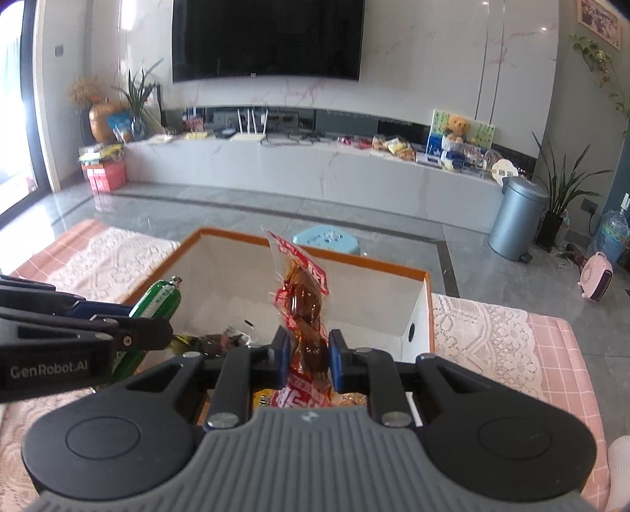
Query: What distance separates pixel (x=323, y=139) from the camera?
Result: I'd estimate 5.3ft.
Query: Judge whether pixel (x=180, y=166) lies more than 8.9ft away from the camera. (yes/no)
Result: no
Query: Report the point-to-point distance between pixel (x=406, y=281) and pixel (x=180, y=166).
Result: Just about 5.9ft.
